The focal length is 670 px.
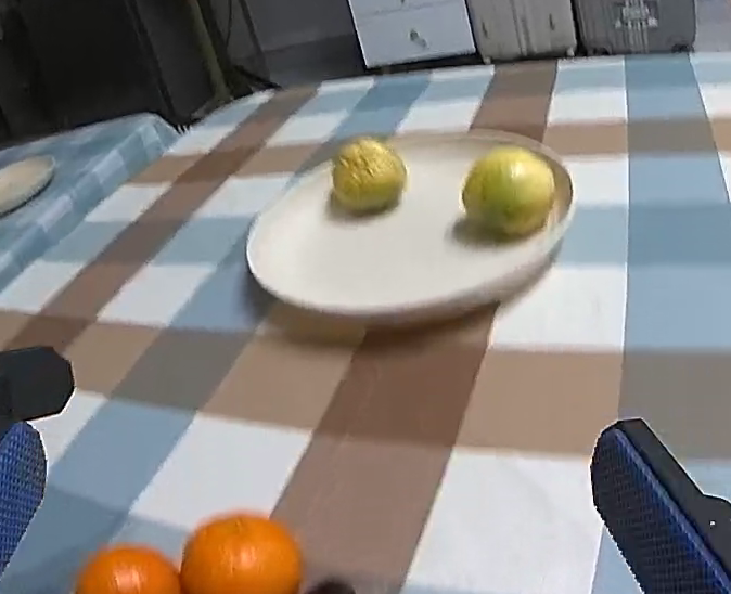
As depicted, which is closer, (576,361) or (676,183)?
(576,361)

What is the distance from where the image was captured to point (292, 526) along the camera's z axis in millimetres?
257

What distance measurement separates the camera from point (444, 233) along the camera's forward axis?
0.402 metres

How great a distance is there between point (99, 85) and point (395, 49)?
1106 mm

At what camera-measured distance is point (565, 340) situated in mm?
306

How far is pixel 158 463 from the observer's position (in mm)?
302

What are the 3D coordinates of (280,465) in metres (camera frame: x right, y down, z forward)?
(-0.037, 0.075, 0.286)

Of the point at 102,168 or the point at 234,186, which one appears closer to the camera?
the point at 234,186

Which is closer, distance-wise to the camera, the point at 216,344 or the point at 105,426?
the point at 105,426

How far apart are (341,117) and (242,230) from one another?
199mm

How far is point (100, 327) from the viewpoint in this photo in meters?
0.413

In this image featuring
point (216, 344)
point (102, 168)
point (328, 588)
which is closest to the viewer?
point (328, 588)

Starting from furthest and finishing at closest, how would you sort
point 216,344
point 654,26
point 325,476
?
point 654,26 > point 216,344 > point 325,476

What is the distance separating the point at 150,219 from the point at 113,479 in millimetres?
291

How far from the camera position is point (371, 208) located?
1.422 ft

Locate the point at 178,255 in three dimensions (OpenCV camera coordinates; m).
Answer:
(-0.136, -0.029, 0.470)

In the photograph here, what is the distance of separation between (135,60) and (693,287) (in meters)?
2.167

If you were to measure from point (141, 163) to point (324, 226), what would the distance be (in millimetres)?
755

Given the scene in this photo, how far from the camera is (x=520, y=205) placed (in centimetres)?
35.5

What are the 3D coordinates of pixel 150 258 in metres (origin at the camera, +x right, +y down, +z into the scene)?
(-0.160, -0.027, 0.479)

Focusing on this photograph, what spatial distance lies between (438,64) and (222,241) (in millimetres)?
1618

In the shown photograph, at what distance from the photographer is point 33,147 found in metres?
1.213

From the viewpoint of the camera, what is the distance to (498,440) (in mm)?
269
